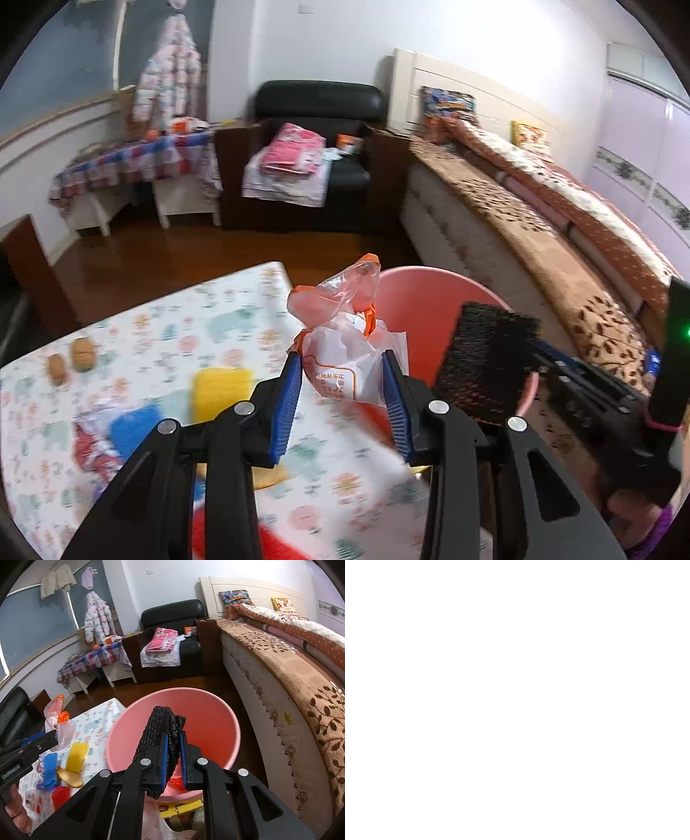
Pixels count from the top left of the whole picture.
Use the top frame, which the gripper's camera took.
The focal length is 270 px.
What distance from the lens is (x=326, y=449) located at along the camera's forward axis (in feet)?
0.636

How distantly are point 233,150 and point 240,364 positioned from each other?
110.8 cm

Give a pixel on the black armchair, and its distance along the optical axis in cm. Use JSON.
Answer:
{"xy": [319, 100], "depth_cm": 128.0}

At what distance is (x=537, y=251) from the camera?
0.491 metres

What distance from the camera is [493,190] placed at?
758mm

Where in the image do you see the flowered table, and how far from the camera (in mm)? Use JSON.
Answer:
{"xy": [181, 328], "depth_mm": 262}

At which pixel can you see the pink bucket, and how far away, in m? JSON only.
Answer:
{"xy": [432, 280], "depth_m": 0.337}

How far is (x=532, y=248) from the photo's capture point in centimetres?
50.1

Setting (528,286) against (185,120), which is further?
(185,120)

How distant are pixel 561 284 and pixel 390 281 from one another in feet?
1.317

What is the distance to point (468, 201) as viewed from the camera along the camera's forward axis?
0.713 meters

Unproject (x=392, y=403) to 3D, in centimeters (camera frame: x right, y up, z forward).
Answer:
(1.9, -4.2, 9.4)

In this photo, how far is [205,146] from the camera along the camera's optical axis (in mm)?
987

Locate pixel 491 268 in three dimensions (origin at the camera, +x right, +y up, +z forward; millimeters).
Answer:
(399, 64, 634)

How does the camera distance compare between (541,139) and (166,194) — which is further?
(541,139)

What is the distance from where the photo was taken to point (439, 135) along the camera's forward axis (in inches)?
49.42

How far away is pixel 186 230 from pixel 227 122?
659 mm

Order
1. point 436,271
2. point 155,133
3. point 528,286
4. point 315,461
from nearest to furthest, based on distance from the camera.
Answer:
1. point 315,461
2. point 436,271
3. point 528,286
4. point 155,133

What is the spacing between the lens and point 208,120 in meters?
1.341

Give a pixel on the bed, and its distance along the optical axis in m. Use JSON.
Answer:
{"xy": [539, 215], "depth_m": 0.650}

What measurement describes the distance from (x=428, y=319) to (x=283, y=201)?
3.367 ft
